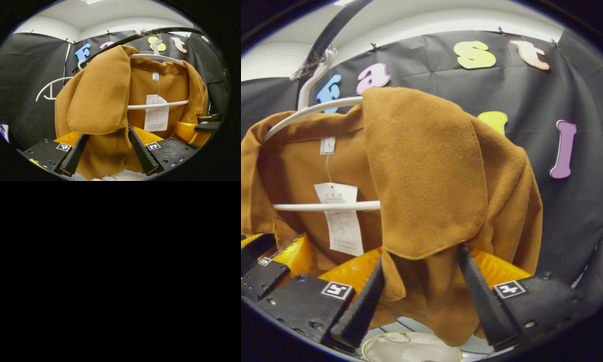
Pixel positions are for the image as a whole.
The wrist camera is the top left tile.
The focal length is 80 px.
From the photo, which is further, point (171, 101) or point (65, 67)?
point (65, 67)

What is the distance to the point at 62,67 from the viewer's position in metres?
0.709

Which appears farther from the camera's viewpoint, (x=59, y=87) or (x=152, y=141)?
(x=59, y=87)

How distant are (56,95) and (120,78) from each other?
2.807ft

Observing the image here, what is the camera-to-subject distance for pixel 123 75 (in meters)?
0.091

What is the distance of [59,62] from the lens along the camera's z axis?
66.8 centimetres

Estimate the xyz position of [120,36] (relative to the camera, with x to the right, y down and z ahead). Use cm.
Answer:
(2.4, -68.4, 71.1)

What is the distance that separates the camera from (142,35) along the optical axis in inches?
4.97

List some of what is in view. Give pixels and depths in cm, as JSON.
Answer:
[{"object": "black rail", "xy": [123, 40], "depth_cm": 15.5}]

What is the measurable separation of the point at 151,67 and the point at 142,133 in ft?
0.413

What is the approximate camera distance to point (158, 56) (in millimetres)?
114

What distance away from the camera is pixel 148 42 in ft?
2.126

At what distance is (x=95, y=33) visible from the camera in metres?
1.205

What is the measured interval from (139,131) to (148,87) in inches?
3.31

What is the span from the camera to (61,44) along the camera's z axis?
0.658 metres

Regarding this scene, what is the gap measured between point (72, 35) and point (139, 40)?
1521mm

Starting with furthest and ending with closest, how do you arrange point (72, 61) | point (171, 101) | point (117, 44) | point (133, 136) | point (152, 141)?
point (72, 61)
point (117, 44)
point (171, 101)
point (133, 136)
point (152, 141)

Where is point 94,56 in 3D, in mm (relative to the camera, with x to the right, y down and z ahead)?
(-81, -127, 228)
